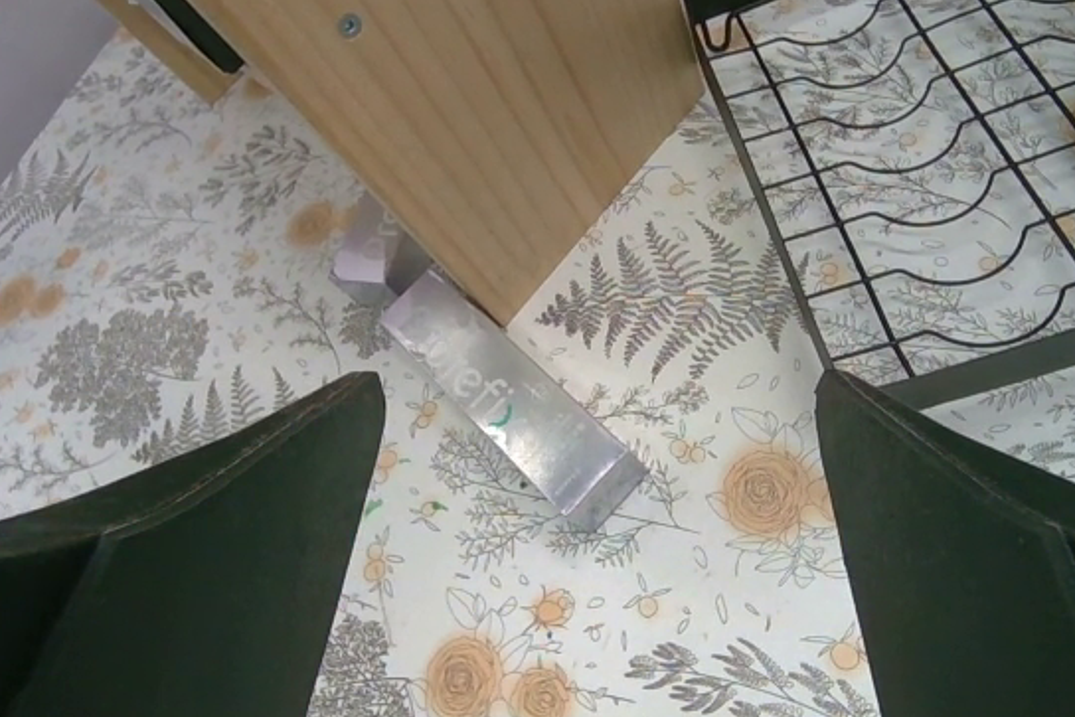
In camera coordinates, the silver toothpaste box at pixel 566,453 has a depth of 0.370m.
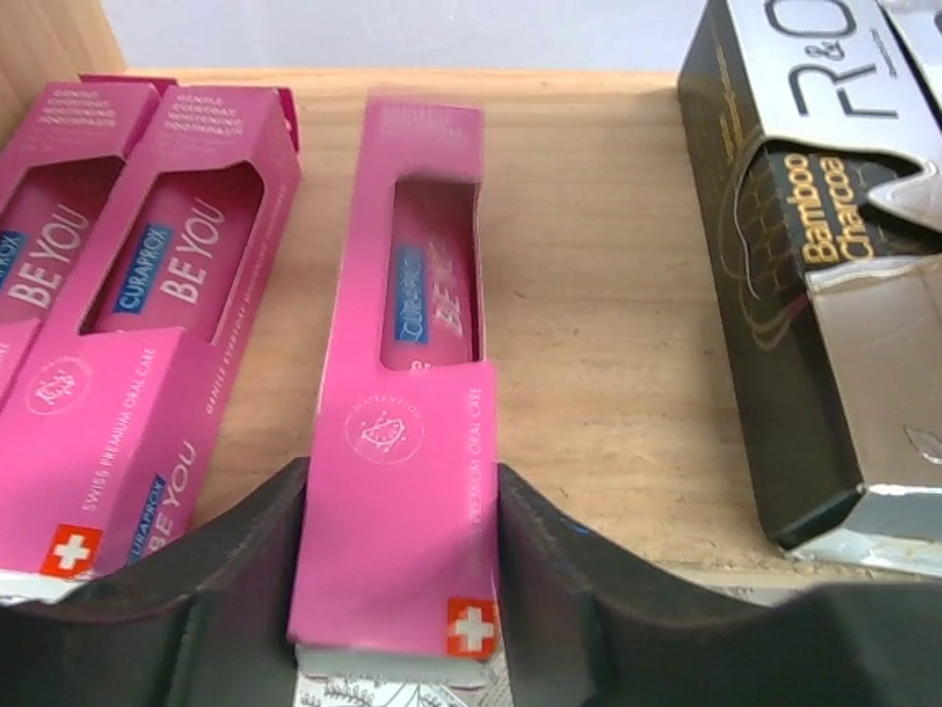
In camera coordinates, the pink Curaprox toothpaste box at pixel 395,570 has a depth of 0.117m.
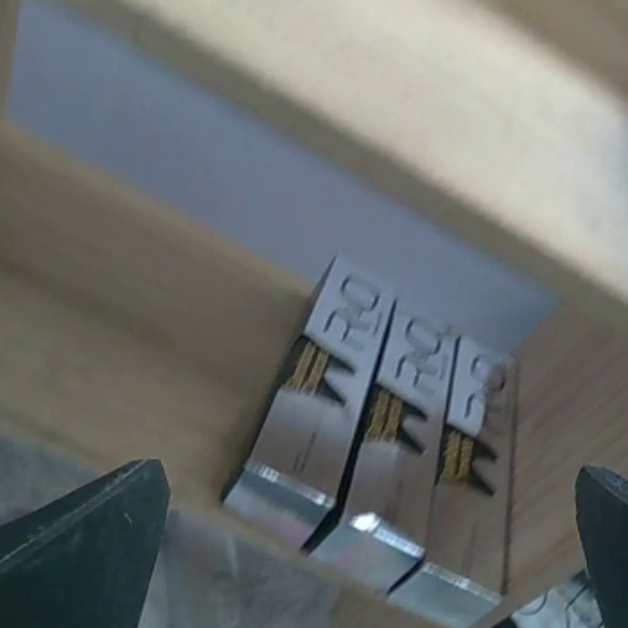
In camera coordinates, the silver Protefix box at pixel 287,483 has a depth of 0.335m.
